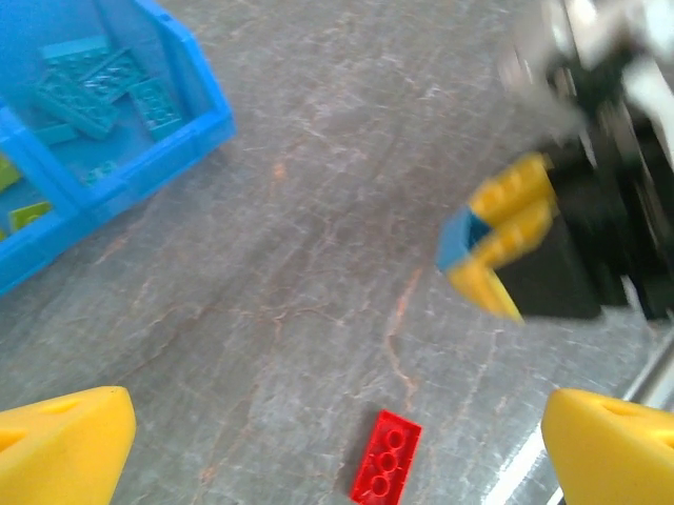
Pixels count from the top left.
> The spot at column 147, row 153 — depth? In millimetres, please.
347 mm
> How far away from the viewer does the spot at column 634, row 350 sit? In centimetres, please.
35.7 cm
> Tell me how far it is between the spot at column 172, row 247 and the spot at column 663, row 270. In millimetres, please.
347 mm
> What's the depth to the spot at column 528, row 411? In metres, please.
0.330 m
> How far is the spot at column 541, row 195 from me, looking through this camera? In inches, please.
7.8 in
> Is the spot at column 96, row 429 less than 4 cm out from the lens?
no
